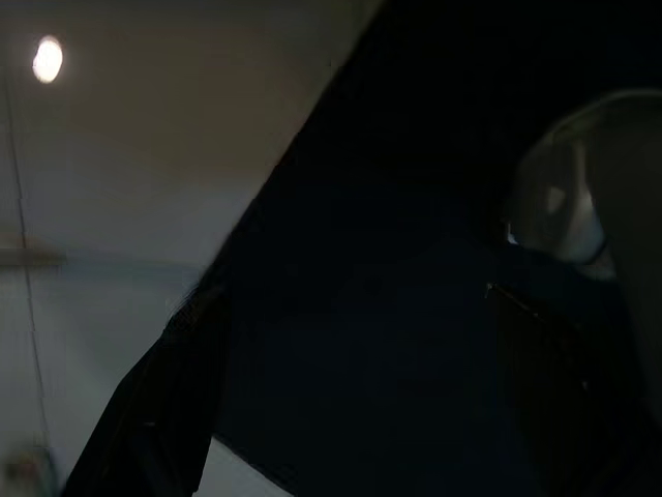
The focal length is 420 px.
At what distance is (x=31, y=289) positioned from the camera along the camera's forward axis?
31.54 inches

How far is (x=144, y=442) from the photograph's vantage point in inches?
2.63

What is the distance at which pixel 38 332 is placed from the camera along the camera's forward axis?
2.674 ft

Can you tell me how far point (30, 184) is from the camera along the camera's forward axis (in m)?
0.776

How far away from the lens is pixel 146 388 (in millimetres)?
71

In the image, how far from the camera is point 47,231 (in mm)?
781

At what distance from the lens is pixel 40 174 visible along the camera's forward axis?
30.36 inches

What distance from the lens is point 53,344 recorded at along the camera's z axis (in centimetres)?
81.4
